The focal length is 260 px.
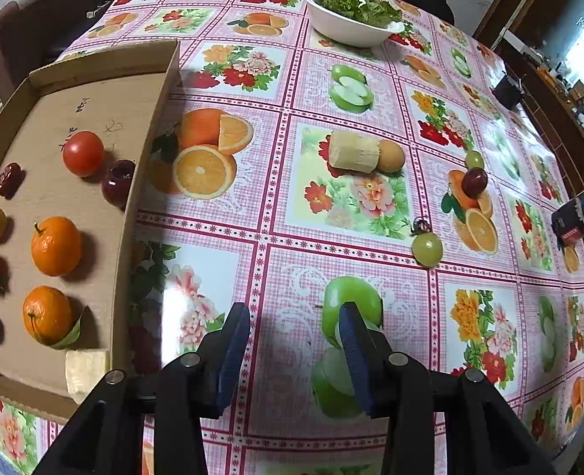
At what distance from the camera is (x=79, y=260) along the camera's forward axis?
0.126 m

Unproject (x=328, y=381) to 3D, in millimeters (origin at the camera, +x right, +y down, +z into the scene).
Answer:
(21, 81, 133)

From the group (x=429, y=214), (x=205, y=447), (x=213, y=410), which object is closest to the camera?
(x=213, y=410)

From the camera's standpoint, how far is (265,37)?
0.257 metres

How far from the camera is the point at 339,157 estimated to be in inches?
6.94

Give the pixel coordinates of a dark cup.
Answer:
(508, 91)

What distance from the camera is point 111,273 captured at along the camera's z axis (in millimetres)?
130

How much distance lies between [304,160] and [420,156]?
117 millimetres

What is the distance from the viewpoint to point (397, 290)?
0.163m

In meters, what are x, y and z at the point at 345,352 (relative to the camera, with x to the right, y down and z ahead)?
(0.022, 0.048, 0.101)

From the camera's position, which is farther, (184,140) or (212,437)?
(184,140)

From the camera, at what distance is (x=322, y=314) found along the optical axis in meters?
0.150

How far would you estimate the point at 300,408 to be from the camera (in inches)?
4.89

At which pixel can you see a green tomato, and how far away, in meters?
[427, 249], 0.162 meters

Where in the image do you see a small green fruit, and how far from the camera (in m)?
[474,159], 0.218 m

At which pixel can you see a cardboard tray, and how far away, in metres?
[139,167], 0.129 metres

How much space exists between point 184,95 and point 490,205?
1.046 feet

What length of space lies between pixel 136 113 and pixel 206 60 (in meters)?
0.103

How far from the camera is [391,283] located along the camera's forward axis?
6.47 inches

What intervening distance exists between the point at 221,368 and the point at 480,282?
0.681 ft

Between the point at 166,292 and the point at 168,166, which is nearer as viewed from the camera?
the point at 166,292

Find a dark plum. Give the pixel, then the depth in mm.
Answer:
(475, 181), 199 mm

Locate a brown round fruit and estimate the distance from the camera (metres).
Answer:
(390, 156), 0.184 metres
